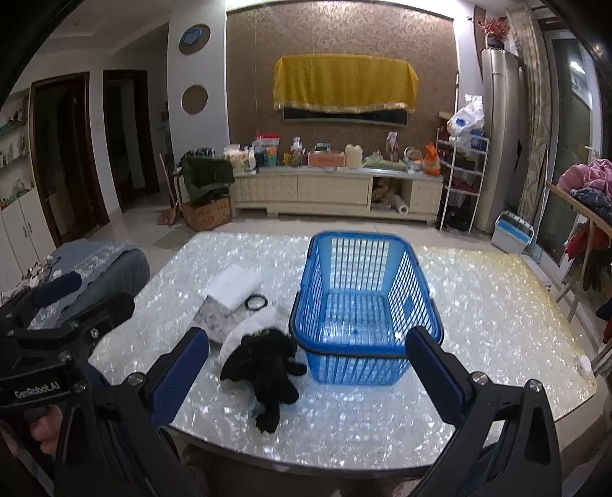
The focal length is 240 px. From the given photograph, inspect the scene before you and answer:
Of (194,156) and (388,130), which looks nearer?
(194,156)

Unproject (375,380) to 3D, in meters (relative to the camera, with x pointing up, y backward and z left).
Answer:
(-0.169, -0.290, -0.094)

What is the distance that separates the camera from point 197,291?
1.629 feet

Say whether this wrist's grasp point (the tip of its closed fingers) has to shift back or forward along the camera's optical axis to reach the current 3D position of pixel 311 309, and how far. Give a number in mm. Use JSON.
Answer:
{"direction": "forward", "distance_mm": 208}

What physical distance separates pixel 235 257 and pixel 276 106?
1.59 m

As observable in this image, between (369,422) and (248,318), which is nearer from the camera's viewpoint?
(369,422)

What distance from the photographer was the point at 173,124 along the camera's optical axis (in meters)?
1.78

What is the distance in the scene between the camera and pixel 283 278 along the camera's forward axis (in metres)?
0.54

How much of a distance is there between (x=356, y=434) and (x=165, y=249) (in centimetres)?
171.3

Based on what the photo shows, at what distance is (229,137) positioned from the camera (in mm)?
1859

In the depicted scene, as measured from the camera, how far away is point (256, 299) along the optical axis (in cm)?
47.3

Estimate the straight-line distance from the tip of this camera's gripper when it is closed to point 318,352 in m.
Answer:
0.12

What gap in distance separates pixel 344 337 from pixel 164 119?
3.65m

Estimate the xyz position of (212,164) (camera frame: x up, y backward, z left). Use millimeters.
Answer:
(672, -1445, 668)

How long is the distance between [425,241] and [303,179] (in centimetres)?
101.0

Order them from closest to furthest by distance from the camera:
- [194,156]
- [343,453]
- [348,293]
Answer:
1. [343,453]
2. [348,293]
3. [194,156]

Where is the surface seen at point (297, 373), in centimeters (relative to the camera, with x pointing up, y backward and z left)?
(-16.1, -30.7, 1.5)

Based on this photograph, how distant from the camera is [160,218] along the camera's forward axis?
1947 mm

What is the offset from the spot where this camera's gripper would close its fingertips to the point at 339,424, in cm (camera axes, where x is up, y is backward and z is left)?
(-18.8, -13.2, -4.2)

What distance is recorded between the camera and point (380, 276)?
0.47 metres

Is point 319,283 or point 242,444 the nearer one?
point 242,444

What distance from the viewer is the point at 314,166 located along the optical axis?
5.302 feet

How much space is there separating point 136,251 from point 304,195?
1.29 metres

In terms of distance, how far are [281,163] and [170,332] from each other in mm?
1585

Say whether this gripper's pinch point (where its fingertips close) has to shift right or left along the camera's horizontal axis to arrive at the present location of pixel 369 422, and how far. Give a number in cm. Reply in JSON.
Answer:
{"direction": "right", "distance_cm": 8.4}

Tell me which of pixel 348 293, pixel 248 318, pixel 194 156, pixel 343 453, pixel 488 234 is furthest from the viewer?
pixel 488 234

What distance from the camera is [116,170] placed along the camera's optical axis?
2619 mm
